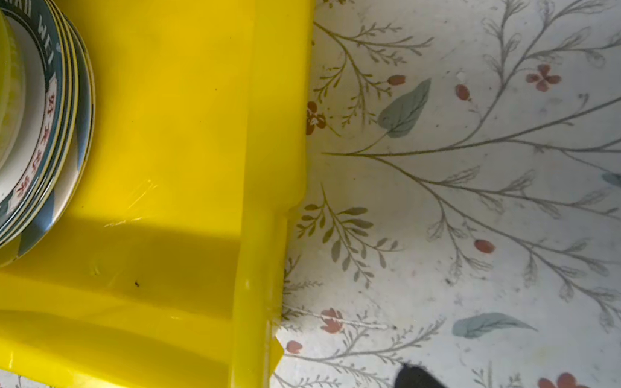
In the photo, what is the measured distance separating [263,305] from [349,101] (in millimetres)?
132

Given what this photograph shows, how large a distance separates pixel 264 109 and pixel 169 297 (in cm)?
14.9

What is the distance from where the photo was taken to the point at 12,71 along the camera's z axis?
19.8cm

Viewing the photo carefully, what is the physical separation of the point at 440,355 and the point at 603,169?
0.105m

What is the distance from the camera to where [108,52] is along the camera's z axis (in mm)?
258

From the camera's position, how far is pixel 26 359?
15.1cm

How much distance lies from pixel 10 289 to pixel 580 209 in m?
0.318

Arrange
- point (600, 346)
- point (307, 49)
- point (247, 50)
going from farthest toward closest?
point (247, 50)
point (600, 346)
point (307, 49)

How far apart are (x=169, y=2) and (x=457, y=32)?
0.172 meters

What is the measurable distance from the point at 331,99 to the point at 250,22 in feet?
0.222

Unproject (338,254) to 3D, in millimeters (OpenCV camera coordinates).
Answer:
(12, 30, 234)

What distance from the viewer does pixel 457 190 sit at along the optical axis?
22.7 centimetres

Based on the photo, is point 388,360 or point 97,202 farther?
point 97,202

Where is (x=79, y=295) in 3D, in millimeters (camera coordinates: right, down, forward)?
(-150, 64, 243)

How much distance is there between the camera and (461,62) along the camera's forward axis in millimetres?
231

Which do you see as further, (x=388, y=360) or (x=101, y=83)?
(x=101, y=83)

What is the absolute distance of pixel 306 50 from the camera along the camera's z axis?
14.5 centimetres

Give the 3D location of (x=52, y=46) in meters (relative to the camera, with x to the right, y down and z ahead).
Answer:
(-0.161, -0.087, 0.219)

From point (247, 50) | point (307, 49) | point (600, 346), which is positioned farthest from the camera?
point (247, 50)

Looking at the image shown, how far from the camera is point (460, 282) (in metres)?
0.225

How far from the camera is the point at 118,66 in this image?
256 mm

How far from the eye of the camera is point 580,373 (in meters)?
0.217

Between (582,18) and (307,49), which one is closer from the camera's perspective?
(307,49)
